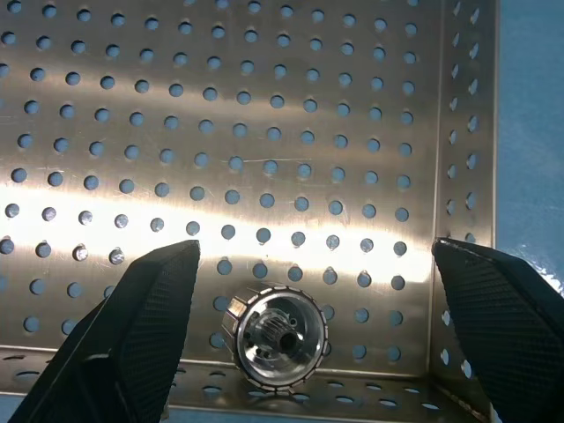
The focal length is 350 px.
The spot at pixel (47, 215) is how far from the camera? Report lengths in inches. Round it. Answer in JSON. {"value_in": 7}
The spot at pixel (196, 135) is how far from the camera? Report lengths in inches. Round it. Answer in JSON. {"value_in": 7}
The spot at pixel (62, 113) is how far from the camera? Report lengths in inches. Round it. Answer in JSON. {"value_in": 7}
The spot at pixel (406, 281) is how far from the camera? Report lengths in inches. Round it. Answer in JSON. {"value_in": 7}
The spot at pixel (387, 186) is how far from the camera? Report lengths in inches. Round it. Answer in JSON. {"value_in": 7}
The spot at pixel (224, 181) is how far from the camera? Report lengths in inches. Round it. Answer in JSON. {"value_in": 7}
